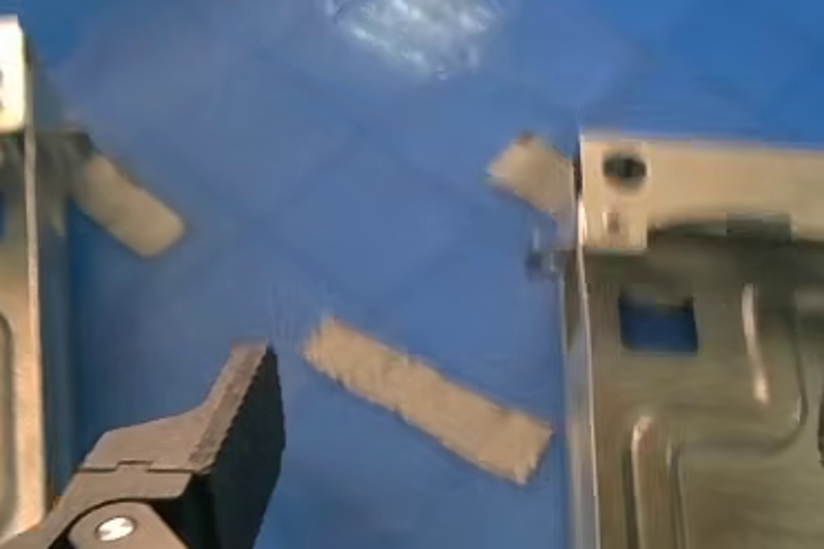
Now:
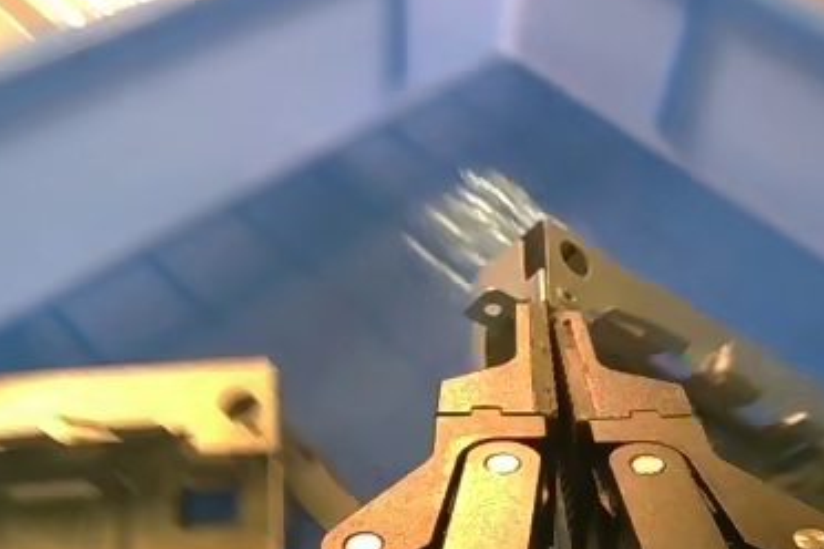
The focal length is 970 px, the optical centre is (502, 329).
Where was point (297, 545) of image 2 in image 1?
[85, 262]
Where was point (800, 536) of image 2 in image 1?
on the gripper
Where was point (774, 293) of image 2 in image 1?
out of view
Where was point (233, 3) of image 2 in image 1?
out of view
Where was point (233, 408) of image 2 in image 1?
out of view
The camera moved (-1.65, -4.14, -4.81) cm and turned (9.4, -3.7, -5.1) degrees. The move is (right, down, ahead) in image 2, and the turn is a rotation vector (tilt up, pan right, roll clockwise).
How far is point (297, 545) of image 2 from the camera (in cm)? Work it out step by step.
In image 1: (85, 262)
Lens distortion: small
Corrected for the turn = (85, 262) rotated by (-9.4, 3.7, 5.1) degrees = (158, 388)
Disparity in y = 388 - 545 = -157 px
Pixels from centre = 388 - 329 = 59 px
Depth = (focal length × move down - pixels from centre × move ahead) / disparity = (970 × (-4.14) - 59 × (-4.81)) / (-157) = (-4015.8 - (-283.79)) / (-157) = -3732.01 / (-157) = 23.8 cm
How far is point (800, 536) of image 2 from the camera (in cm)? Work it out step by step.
In image 1: it moves with the camera, so can't triangulate
Depth by eye ≈ 10.1 cm
